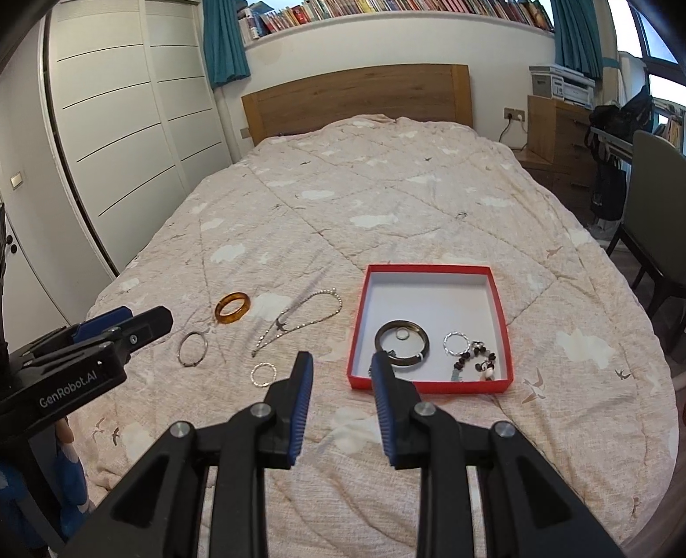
Input: What distance separates the spot at (277, 171) from the camera?
A) 112.4 cm
B) 72.4 cm
Output: A
Input: Tell me how far into the scene the spot at (128, 405) sits, measured from the camera.
A) 52.4 cm
B) 33.0 cm
Output: B
Input: Seen from the camera, which is farther off, the spot at (209, 192) or the spot at (508, 225)?
A) the spot at (209, 192)
B) the spot at (508, 225)
Output: A
Input: Depth reading at the spot at (298, 65)?
A) 142.4 cm
B) 85.1 cm
C) 50.9 cm
Output: A
Input: From this vantage point, how far off is the spot at (373, 131)?
A) 187.8 cm
B) 128.7 cm
C) 88.2 cm
Output: B
Input: what depth is the spot at (252, 433) at
A) 21.1 cm
B) 6.6 cm
C) 3.7 cm
D) 11.8 cm
Output: B
